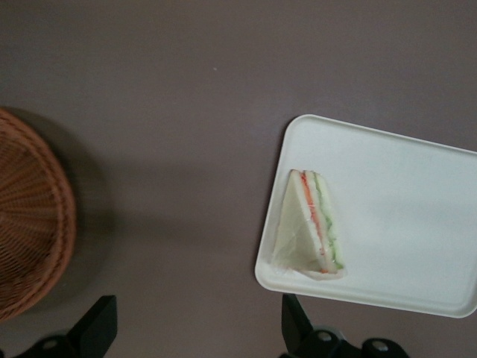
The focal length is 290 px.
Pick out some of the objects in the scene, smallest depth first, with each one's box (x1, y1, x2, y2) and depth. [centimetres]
- brown wicker basket: [0, 108, 76, 321], 38.7 cm
- white rectangular tray: [256, 115, 477, 318], 44.1 cm

